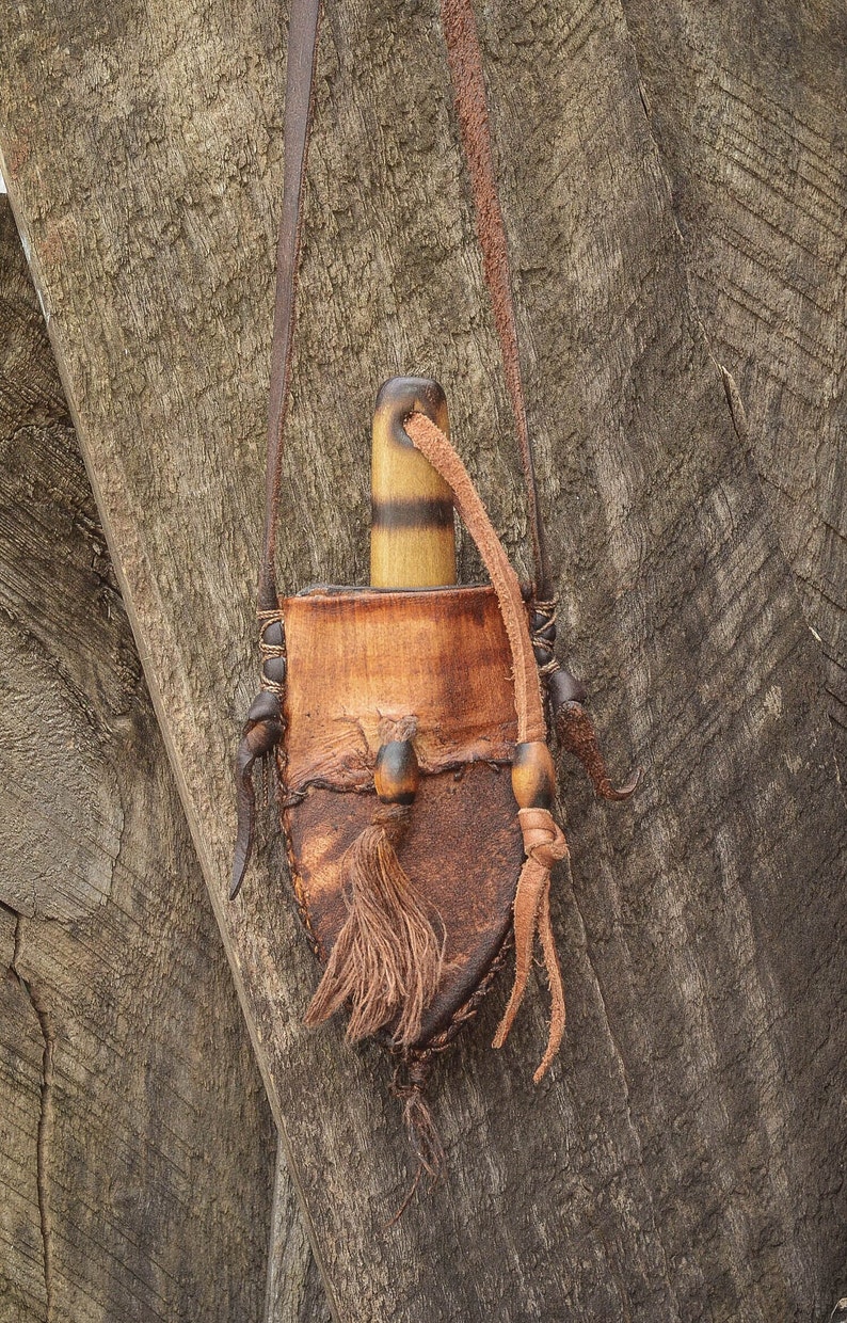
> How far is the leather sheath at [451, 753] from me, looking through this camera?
47.5 cm
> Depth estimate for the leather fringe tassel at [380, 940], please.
46.5 cm
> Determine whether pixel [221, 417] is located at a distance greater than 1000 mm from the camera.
no
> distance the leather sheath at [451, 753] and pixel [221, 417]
13.1 cm
